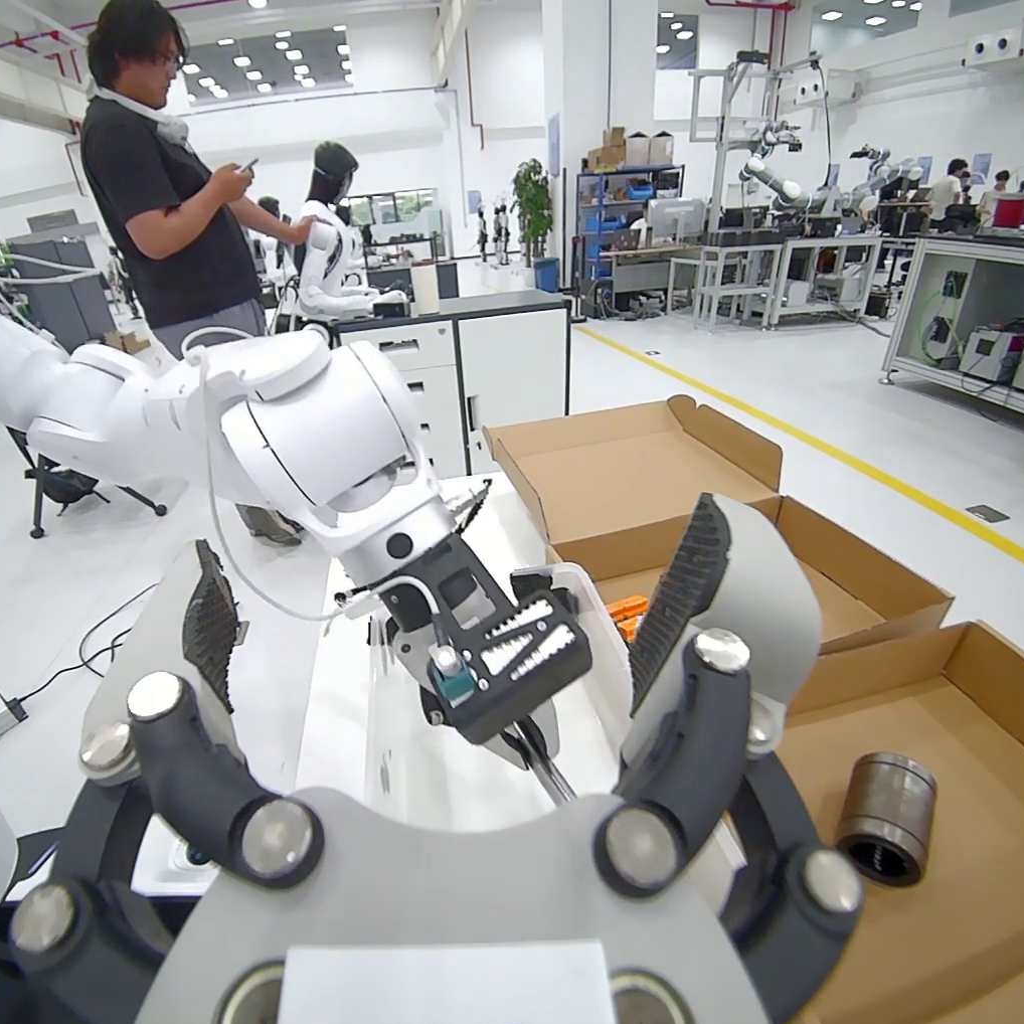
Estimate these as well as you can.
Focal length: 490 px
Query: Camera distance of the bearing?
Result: 11.0 in
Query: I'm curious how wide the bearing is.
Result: 2.0 in
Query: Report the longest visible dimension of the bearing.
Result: 3.2 in
